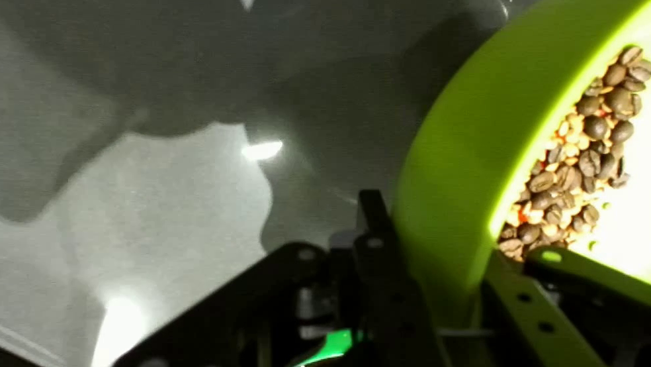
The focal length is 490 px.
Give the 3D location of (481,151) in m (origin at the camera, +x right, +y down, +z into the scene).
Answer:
(0.036, -0.007, 0.112)

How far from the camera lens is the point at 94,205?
24.3cm

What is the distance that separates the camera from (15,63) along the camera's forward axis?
212 mm

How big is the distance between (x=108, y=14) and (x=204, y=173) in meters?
0.09

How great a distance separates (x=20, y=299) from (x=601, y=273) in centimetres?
26.6

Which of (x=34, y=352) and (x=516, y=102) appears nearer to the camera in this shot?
(x=516, y=102)

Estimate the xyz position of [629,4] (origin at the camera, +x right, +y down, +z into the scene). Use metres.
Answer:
(0.064, -0.038, 0.103)

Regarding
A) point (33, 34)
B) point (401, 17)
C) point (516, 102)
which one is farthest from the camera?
point (401, 17)

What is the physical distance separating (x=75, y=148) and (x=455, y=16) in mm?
199

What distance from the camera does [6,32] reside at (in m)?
0.21

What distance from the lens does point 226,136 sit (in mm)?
245

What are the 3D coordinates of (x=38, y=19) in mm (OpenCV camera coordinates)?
(-126, -72, 207)

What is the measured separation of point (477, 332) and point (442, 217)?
2.8cm

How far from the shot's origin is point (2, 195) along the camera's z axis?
231mm

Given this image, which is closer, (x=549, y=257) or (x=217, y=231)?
(x=549, y=257)

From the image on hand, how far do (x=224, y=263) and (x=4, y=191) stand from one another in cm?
11.4

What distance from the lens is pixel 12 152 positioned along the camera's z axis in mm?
225

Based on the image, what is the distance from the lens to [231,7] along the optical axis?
223 millimetres

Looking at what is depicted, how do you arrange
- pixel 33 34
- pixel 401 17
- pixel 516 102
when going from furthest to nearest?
1. pixel 401 17
2. pixel 33 34
3. pixel 516 102

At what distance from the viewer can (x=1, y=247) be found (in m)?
0.24

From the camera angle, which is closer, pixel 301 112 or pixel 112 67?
pixel 112 67

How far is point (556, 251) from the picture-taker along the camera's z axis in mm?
124

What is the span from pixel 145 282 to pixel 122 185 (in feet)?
0.19
